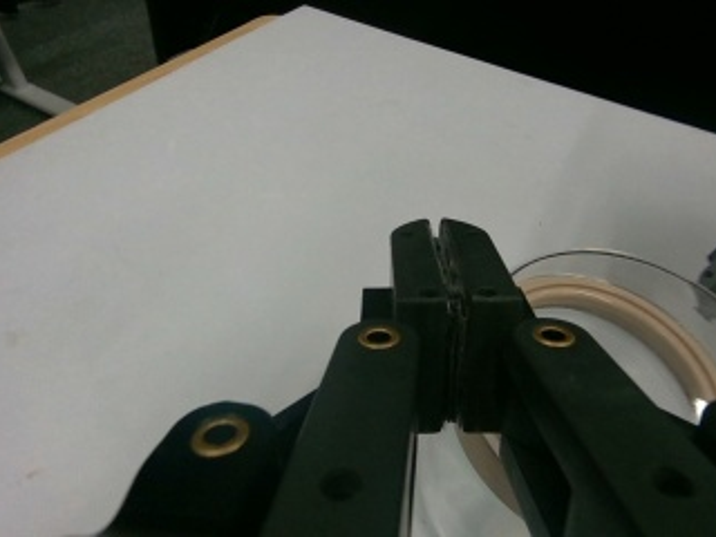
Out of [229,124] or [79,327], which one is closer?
[79,327]

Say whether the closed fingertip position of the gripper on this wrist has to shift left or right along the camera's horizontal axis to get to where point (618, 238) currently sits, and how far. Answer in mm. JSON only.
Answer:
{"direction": "right", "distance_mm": 158}

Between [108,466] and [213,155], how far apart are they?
0.208 metres

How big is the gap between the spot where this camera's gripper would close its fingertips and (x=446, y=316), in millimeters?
27

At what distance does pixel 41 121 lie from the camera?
5.033 ft

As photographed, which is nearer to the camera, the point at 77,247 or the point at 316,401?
the point at 316,401

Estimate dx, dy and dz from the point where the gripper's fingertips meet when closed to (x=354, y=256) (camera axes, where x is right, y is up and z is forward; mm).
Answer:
(-16, 3, 177)

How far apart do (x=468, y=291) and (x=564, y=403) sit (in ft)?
0.091

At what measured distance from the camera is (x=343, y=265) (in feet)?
0.917

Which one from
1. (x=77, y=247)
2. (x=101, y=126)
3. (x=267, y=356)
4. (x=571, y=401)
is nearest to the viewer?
(x=571, y=401)

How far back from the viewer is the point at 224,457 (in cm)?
5.8

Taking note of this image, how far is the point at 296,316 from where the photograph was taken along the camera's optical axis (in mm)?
255

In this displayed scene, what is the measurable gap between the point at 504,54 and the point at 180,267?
0.493 meters

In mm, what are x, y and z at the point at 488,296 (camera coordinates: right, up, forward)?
(23, -5, 83)

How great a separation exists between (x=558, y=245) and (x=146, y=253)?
244 millimetres

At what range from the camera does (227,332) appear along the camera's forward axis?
0.807 ft

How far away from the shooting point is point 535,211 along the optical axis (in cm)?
31.9

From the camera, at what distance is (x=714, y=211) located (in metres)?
0.329

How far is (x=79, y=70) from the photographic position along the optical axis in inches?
68.31

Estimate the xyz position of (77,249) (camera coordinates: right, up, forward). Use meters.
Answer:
(-0.152, 0.010, 0.278)

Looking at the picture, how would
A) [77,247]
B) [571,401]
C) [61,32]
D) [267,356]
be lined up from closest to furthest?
[571,401] → [267,356] → [77,247] → [61,32]

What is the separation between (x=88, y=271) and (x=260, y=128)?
159 mm

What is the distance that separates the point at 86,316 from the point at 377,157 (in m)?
0.206

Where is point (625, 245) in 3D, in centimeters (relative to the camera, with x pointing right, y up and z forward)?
(17.4, 1.5, 30.2)

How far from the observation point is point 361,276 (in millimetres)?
274

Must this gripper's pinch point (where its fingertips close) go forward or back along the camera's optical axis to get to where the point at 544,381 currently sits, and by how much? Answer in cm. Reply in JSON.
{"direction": "back", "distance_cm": 4.3}

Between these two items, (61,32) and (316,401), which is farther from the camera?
(61,32)
